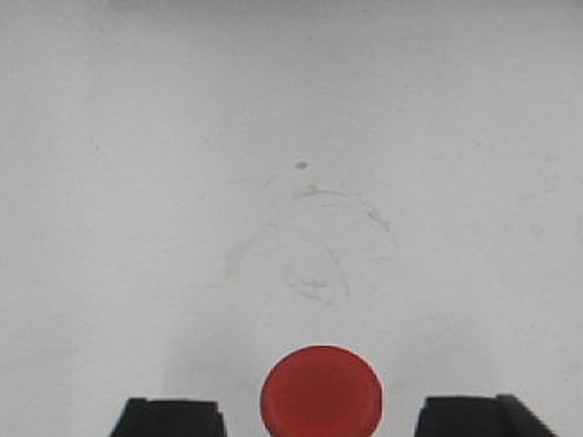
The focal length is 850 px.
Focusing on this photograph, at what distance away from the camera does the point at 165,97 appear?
1.529 ft

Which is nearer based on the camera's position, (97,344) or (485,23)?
(97,344)

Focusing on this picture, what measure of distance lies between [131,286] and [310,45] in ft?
0.609

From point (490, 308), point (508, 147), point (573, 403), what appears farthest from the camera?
point (508, 147)

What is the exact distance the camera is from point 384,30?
49.8 cm

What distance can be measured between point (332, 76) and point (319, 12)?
0.192 feet

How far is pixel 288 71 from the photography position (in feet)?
1.565

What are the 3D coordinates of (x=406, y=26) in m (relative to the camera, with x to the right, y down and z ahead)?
(0.067, -0.112, 0.498)

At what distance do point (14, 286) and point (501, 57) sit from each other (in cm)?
28.6

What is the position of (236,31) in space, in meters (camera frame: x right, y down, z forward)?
(-0.032, -0.109, 0.501)

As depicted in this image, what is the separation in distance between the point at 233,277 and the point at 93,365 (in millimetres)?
72

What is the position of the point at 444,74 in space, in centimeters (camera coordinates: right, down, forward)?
(8.5, -8.0, 47.1)

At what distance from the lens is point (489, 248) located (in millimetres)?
397

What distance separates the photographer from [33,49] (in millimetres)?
497

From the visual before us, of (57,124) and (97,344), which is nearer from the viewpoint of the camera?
(97,344)

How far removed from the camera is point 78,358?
1.201 feet

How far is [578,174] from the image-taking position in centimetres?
42.3

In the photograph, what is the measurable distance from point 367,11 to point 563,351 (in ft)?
0.801

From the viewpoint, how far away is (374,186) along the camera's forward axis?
0.420 metres

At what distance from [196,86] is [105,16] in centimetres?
8.7

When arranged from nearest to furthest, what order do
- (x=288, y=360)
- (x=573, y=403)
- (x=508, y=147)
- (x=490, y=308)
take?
1. (x=288, y=360)
2. (x=573, y=403)
3. (x=490, y=308)
4. (x=508, y=147)

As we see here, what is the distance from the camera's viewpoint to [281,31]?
0.500 meters

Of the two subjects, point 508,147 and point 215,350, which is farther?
point 508,147
